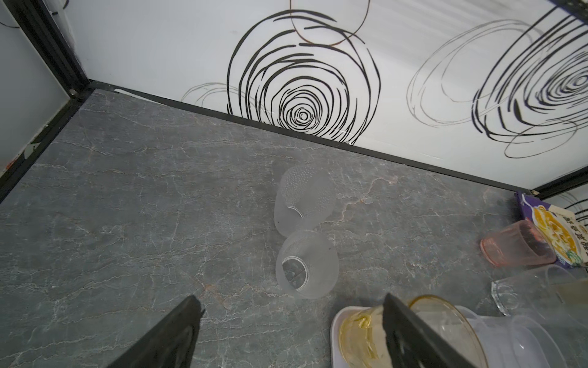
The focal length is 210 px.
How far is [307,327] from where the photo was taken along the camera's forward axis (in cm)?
27.8

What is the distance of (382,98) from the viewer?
1.389 ft

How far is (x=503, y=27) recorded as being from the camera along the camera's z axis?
0.320 m

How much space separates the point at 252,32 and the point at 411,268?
1.536 feet

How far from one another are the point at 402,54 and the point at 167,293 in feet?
1.626

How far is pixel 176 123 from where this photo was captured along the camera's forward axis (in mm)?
378

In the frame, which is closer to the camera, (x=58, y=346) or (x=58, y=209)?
(x=58, y=346)

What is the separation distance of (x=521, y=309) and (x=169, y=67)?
2.586 feet

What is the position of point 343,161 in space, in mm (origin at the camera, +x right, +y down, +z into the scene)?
(111, -52, 448)

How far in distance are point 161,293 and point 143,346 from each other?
233 millimetres

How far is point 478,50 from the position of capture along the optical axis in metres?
0.347

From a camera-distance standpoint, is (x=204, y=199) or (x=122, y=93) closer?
(x=204, y=199)

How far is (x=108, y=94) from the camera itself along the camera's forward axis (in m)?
0.366

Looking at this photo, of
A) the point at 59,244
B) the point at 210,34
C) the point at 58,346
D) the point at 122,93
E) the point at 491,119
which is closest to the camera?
the point at 58,346

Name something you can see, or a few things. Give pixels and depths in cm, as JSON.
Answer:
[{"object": "table", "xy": [127, 222], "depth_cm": 27.9}]

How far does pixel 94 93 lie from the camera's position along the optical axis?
0.359 m

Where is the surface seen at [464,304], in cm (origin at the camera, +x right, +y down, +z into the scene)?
(30.3, 19.2, 36.1)

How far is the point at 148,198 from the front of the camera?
0.302 metres
